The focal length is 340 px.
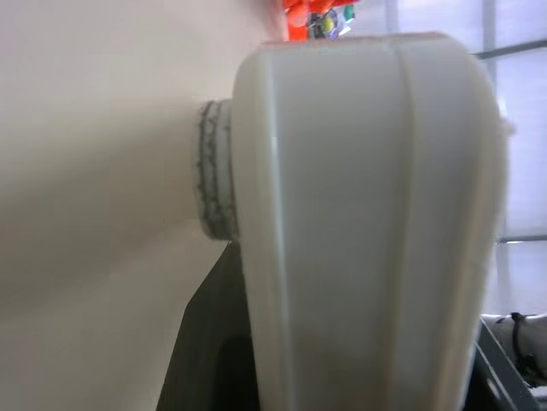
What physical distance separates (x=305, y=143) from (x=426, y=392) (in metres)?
0.053

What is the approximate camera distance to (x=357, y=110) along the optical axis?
51 mm

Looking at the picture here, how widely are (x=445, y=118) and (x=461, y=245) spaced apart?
2.1cm

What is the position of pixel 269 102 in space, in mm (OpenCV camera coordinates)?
(-1, -16, 51)

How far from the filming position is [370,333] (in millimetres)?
60

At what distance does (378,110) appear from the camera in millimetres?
51

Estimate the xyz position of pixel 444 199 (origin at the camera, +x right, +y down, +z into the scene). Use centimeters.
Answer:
(2.7, -0.1, 5.3)

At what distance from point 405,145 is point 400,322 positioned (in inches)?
1.21

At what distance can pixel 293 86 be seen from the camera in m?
0.052

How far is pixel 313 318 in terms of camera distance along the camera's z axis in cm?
5.9

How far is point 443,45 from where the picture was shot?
5.6 cm

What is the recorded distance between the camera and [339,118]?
5.1 centimetres

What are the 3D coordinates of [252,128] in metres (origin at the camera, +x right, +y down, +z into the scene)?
(-0.003, -0.012, 0.052)

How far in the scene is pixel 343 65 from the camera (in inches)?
2.10

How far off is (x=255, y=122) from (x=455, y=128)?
1.20 inches

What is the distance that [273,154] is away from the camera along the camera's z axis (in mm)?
51
